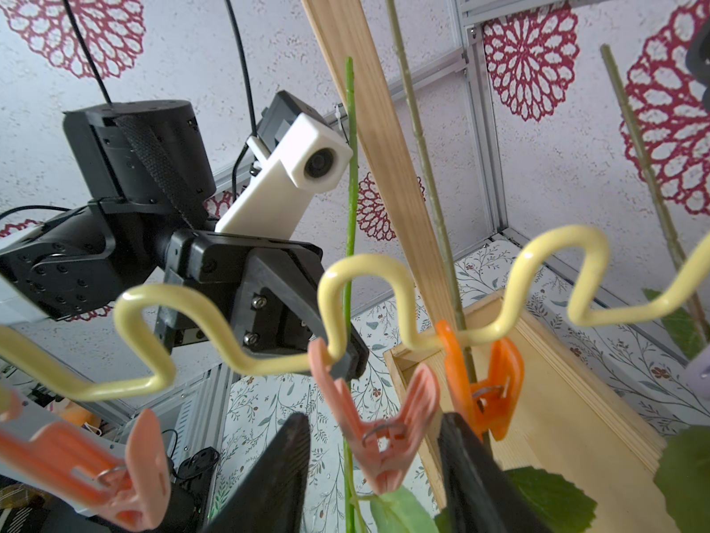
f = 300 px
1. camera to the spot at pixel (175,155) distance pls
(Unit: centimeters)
19.1cm
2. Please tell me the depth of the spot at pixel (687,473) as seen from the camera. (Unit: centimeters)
12.1cm
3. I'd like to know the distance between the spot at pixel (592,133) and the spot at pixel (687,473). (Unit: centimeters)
42.0cm
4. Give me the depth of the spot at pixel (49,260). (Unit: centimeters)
20.3cm
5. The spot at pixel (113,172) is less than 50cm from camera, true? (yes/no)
yes
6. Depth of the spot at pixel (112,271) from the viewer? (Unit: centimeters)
20.8cm
